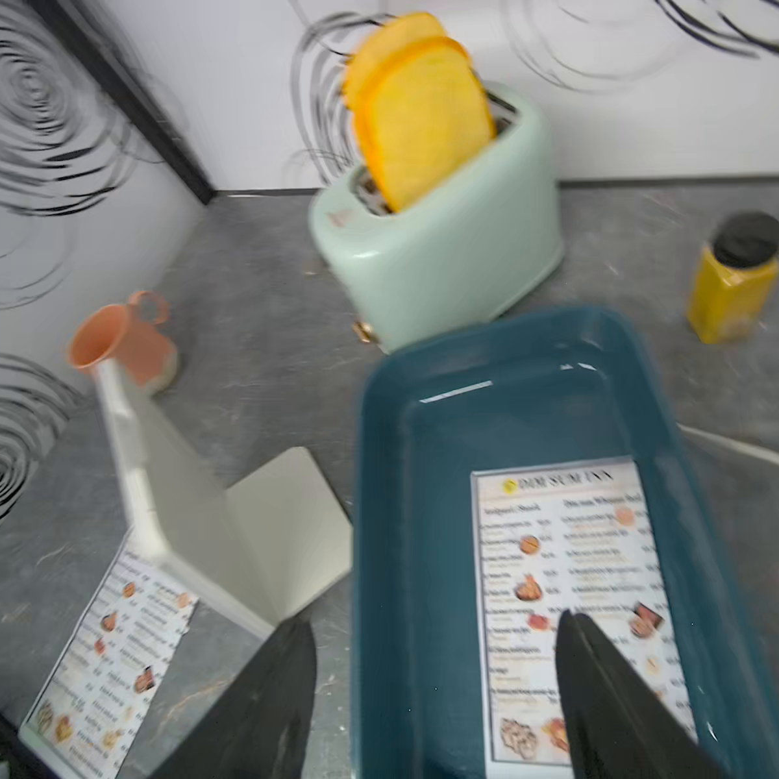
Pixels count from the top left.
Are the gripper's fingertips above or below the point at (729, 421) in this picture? below
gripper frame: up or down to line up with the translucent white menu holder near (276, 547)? down
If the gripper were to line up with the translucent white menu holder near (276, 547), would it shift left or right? left
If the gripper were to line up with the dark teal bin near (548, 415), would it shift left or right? right
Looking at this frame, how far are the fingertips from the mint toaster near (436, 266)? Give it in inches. 12.6 inches
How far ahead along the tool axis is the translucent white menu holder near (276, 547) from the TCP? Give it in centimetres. 25.9 centimetres
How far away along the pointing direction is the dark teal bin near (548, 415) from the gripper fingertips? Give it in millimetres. 295 millimetres
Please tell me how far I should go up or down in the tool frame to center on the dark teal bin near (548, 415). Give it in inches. down: 4.6 inches
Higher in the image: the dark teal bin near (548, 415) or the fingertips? the dark teal bin near (548, 415)
